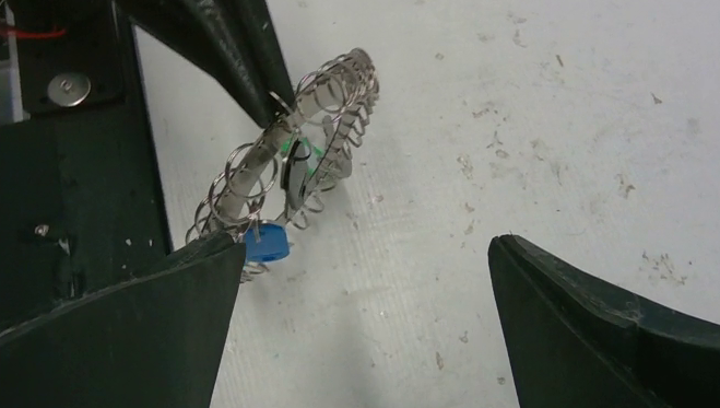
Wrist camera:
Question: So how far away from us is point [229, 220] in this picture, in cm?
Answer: In camera coordinates, point [229, 220] has a depth of 19.0 centimeters.

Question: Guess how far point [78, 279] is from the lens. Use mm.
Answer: Relative to the camera, point [78, 279] sits at a depth of 324 millimeters.

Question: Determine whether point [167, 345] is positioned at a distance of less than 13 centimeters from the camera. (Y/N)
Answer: Y

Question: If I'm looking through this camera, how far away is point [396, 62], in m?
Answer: The estimated depth of point [396, 62] from the camera is 0.396 meters.

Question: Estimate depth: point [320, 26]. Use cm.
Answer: In camera coordinates, point [320, 26] has a depth of 40.0 centimeters.

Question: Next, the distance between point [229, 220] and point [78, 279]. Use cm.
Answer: The direct distance between point [229, 220] and point [78, 279] works out to 19.7 centimeters.

